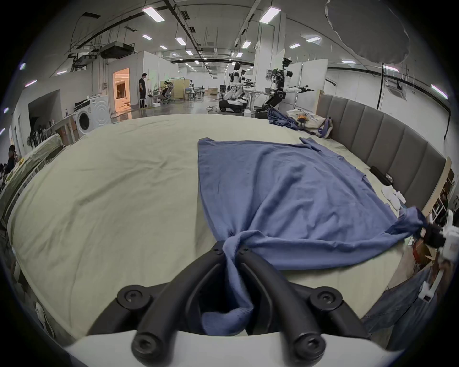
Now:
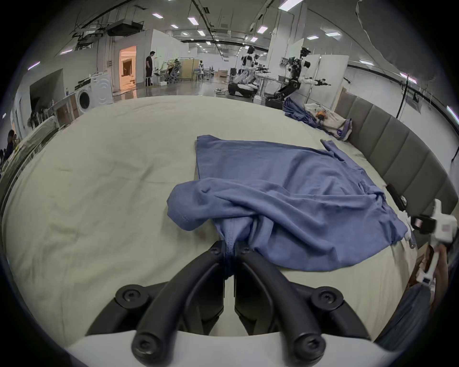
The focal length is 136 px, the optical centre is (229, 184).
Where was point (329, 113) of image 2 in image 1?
[309, 115]
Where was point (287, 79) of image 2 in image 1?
[273, 91]
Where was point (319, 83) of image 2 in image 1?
[303, 90]
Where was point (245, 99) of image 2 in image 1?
[235, 113]
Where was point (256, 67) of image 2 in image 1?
[243, 82]
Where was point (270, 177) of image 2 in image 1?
[252, 160]
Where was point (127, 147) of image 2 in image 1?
[144, 151]
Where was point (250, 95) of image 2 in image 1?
[240, 109]
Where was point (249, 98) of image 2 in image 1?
[240, 113]
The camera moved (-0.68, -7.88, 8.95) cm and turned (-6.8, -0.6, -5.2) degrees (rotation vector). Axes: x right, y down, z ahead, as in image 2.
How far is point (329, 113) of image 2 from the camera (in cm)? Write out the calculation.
In image 1: (309, 115)
Lens distortion: too large to triangulate
Depth by eye ≈ 67.9 cm
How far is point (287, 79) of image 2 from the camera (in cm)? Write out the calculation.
In image 1: (273, 91)
Lens distortion: too large to triangulate
Depth by eye ≈ 181.9 cm
